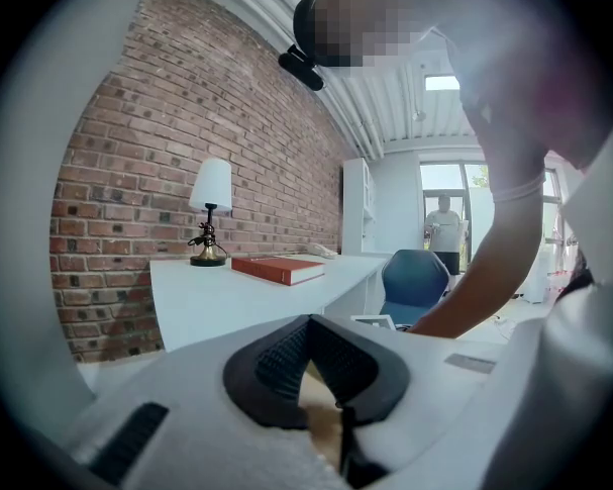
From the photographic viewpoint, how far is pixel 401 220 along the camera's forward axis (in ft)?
8.24

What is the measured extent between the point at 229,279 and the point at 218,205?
279 mm

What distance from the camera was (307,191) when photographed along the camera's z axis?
1.30 m

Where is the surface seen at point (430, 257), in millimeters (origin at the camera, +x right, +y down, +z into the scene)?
(840, 82, 871)

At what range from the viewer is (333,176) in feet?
5.82

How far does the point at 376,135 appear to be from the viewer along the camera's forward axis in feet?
6.81

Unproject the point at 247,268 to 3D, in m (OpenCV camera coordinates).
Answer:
(-0.171, 0.068, 0.426)

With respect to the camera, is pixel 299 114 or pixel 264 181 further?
pixel 299 114

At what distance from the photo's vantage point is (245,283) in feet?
1.12

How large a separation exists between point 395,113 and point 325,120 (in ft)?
4.83

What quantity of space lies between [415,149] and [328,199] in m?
2.42

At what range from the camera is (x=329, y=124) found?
5.546 ft

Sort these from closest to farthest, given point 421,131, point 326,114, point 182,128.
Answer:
point 182,128 → point 326,114 → point 421,131

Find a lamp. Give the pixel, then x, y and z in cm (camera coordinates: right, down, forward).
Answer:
[207, 226], at (-36.5, -6.7, 50.4)

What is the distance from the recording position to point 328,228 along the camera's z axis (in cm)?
168.3

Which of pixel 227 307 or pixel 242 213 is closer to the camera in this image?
pixel 227 307

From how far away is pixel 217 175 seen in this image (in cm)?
46.8

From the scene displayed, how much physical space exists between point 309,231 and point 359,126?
6.340 ft
